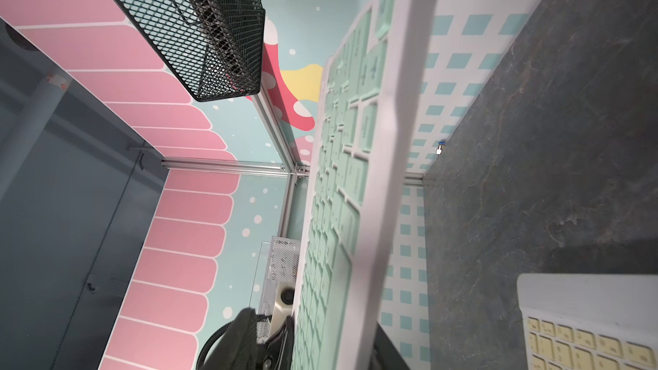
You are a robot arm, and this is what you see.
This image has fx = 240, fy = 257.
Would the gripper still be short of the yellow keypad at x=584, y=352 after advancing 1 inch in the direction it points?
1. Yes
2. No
1. Yes
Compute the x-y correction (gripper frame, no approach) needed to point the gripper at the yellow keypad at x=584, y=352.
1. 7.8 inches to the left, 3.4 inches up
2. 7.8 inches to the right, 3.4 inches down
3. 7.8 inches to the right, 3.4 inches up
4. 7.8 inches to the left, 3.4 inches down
2. 7.8 inches to the right, 3.4 inches down
